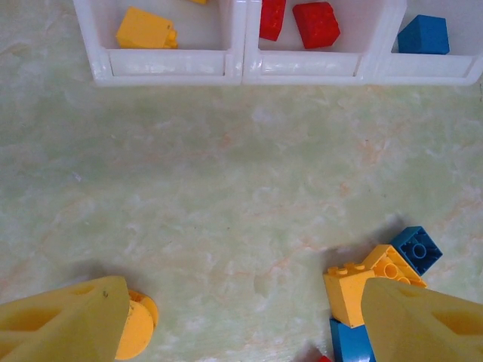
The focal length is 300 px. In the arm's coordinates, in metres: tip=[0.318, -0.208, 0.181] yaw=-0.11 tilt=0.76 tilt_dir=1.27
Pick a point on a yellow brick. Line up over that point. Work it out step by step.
Yellow brick: at (351, 290)
Where the gripper would land: (210, 260)
Error right in the picture ≈ 0.111 m
Error up in the picture ≈ -0.022 m
Picture right, in the arm's axes = (cos(yaw), sin(yaw)) = (cos(-0.11), sin(-0.11)) = (0.994, -0.110)
Picture up, in the arm's axes = (-sin(yaw), cos(yaw)) = (0.110, 0.994)
Move = error right · picture right + error up · picture up = 0.111 · (0.994, -0.110) + (-0.022) · (0.110, 0.994) = (0.108, -0.034) m
New position = tip + move = (0.318, -0.208) + (0.108, -0.034) = (0.426, -0.242) m
Length of the move = √(0.108² + (-0.034)²) = 0.113 m
Lined up before moving (within 0.02 m)? 0.113 ≥ 0.02, so no
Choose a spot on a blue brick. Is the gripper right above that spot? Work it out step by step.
Blue brick: at (424, 35)
Where the gripper would land: (210, 260)
Error right in the picture ≈ 0.201 m
Error up in the picture ≈ 0.220 m
Picture right, in the arm's axes = (cos(yaw), sin(yaw)) = (cos(-0.11), sin(-0.11)) = (0.994, -0.110)
Picture up, in the arm's axes = (-sin(yaw), cos(yaw)) = (0.110, 0.994)
Move = error right · picture right + error up · picture up = 0.201 · (0.994, -0.110) + 0.220 · (0.110, 0.994) = (0.224, 0.197) m
New position = tip + move = (0.318, -0.208) + (0.224, 0.197) = (0.542, -0.011) m
Length of the move = √(0.224² + 0.197²) = 0.298 m
Lined up (within 0.02 m)? 0.298 ≥ 0.02, so no
